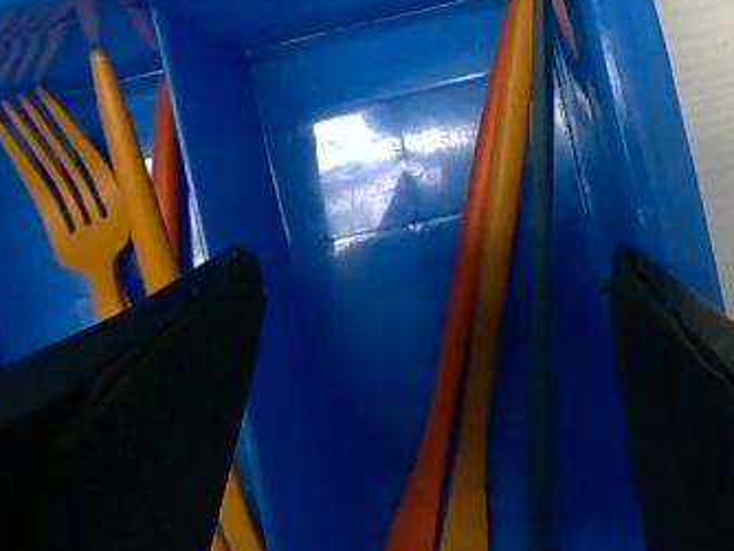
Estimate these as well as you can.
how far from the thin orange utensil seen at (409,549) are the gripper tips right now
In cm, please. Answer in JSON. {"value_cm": 10.7}
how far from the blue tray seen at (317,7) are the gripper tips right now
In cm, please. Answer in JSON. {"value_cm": 8.4}
